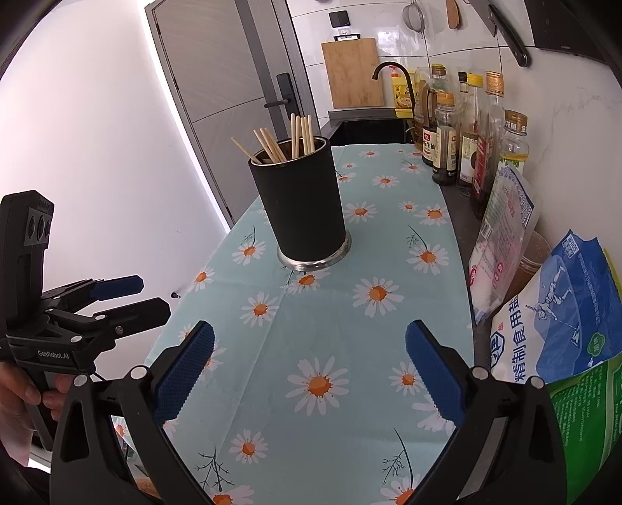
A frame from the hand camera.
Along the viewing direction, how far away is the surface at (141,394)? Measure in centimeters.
It's about 5.2cm away.
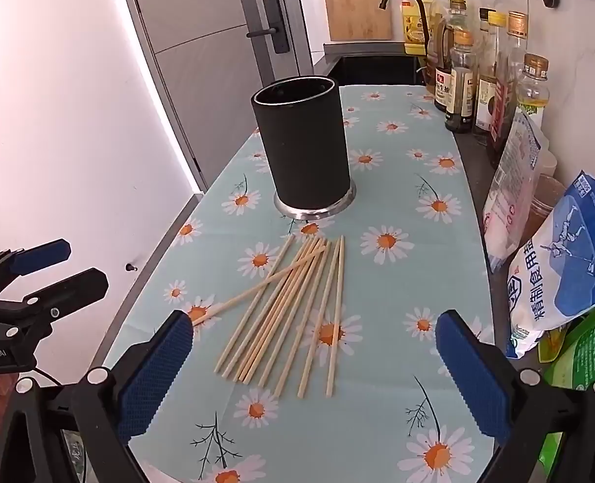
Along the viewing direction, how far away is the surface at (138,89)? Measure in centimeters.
It's about 138.4cm away.
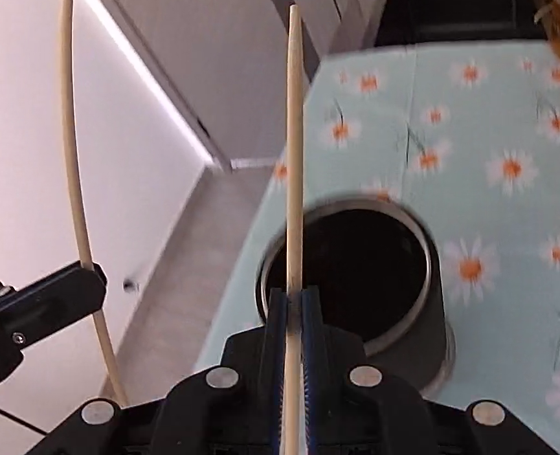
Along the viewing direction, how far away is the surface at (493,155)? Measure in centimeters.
It's about 40.5cm away.
